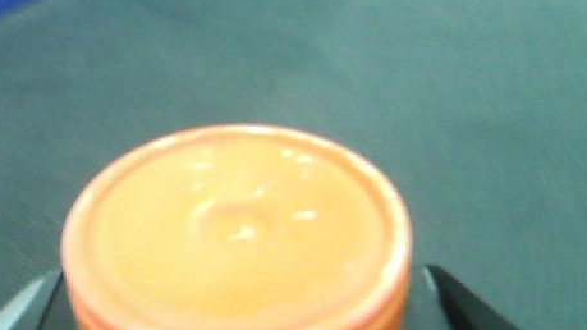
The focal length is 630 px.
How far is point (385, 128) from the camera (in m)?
0.36
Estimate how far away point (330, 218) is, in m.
0.08
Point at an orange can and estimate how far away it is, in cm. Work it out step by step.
Pixel: (238, 255)
Opposite edges: (70, 296), (406, 296)
Size in the image = 406 - 70 = 336 px
Physical size ~ 3.7 cm
Depth = focal length * physical size / size in the image = 630 * 3.7 / 336 = 6.9 cm
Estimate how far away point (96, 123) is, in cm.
37.9
